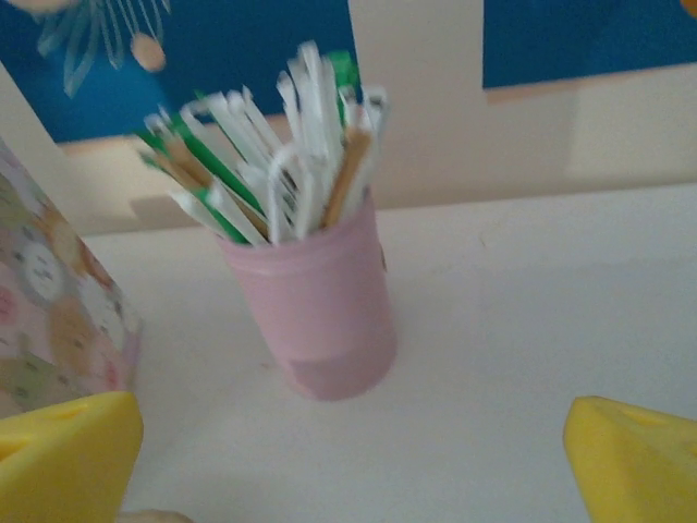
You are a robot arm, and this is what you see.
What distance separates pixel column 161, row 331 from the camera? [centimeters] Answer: About 43.7 cm
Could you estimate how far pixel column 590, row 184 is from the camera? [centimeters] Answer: About 49.2 cm
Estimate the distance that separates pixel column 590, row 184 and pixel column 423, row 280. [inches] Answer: About 9.6 in
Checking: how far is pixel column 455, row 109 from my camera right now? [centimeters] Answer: About 45.8 cm
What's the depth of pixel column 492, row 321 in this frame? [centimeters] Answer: About 36.9 cm
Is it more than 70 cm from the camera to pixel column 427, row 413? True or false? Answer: False
